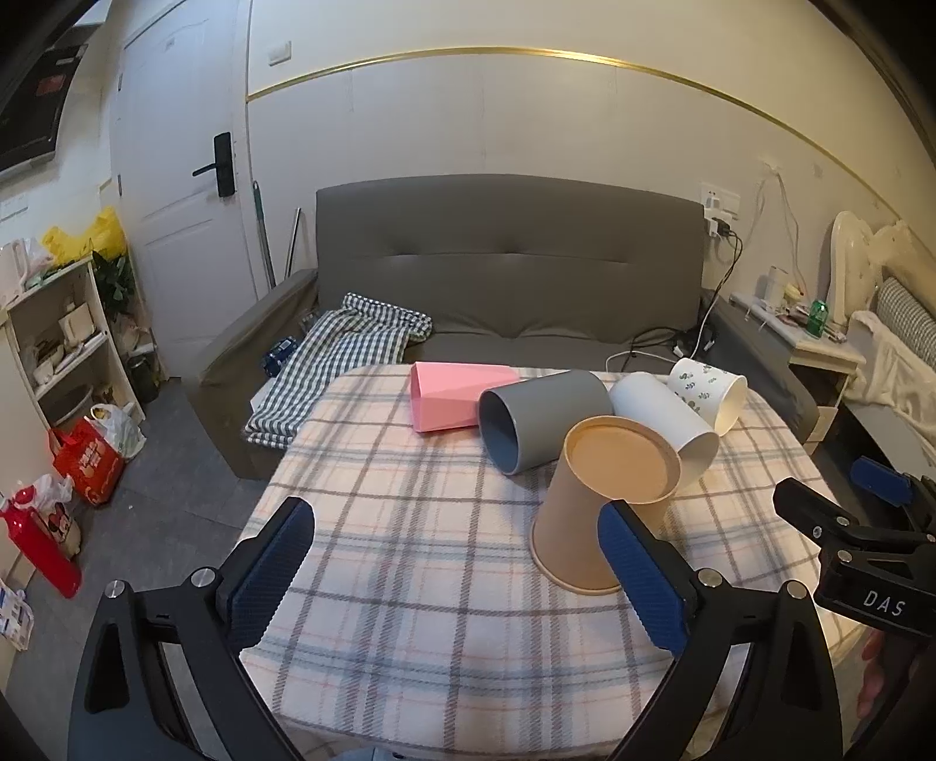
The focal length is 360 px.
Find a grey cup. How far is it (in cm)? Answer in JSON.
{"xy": [542, 419], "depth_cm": 26.3}
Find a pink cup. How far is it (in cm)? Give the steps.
Position in the image: (454, 396)
Edge pixels: (462, 427), (465, 363)
Size in pixels = √((465 - 462)² + (427 - 363)²) = 64 px
Real size ≈ 5.8 cm
Depth = focal length · real size / size in pixels = 360 · 5.8 / 64 = 32.6 cm
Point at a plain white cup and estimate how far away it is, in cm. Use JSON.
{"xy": [667, 419], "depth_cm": 24.7}
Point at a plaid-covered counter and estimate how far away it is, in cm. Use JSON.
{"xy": [422, 562], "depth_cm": 22.5}
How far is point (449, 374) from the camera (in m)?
0.316
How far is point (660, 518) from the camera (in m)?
0.170
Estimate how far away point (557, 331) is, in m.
0.964
